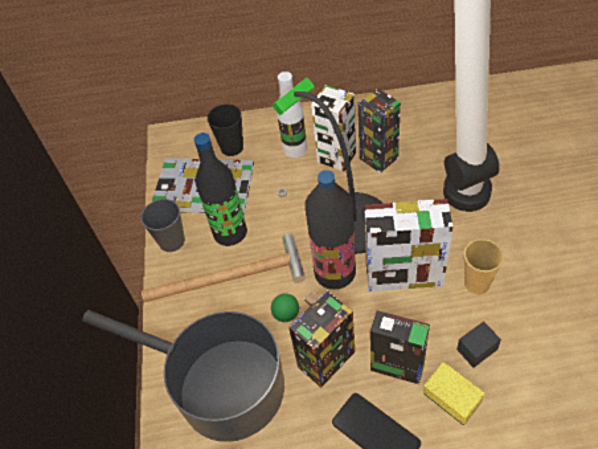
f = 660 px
From the lens, the box at column 398, row 346 is about 4 feet away.
Along the camera's viewing axis, the sponge at column 453, row 394 is 4 feet out.
Checking the phone at column 377, row 433 against the spot at column 218, row 276, the one with less depth is the phone at column 377, row 433.
The difference in camera distance, the spot at column 126, row 245 minus the spot at column 213, row 355, is 4 feet.
The camera is separated from the spot at column 459, row 78 by 4 feet.
